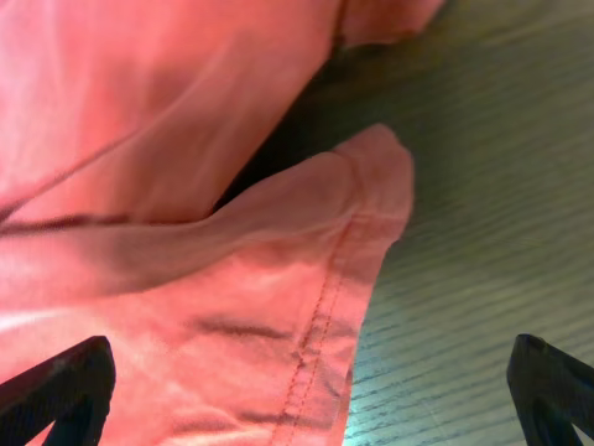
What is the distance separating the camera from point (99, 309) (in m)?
0.14

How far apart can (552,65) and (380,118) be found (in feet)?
0.23

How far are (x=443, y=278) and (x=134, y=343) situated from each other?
0.12 metres

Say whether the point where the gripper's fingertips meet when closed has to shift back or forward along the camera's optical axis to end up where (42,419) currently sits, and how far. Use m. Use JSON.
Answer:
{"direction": "back", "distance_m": 0.021}

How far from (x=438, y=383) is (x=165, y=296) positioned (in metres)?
0.11

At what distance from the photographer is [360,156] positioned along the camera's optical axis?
142 mm

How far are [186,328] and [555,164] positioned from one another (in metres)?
0.15

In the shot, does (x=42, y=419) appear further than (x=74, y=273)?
No

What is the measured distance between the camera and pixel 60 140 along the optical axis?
142mm

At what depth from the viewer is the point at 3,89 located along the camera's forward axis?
0.462ft

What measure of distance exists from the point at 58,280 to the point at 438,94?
155 mm

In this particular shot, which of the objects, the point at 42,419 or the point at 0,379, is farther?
the point at 0,379

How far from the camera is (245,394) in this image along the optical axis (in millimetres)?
148

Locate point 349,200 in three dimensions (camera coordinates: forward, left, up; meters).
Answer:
(0.140, -0.018, 0.008)

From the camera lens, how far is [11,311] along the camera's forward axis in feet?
0.48

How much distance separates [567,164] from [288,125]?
108 mm

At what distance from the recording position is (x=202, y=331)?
0.484ft

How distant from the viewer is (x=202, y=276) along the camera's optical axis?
0.470 ft

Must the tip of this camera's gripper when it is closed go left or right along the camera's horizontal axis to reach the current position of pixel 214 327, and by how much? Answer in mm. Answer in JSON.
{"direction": "left", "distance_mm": 32}

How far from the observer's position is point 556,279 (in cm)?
15.1

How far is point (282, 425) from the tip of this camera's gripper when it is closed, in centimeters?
6.5

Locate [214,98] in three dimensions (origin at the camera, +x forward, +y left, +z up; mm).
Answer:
(140, 28, 43)

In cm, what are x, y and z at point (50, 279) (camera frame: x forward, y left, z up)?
(14.4, 8.8, -2.0)

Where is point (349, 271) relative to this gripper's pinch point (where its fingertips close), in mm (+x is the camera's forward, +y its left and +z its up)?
(50, -17, 17)

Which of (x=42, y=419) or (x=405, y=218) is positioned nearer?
(x=42, y=419)
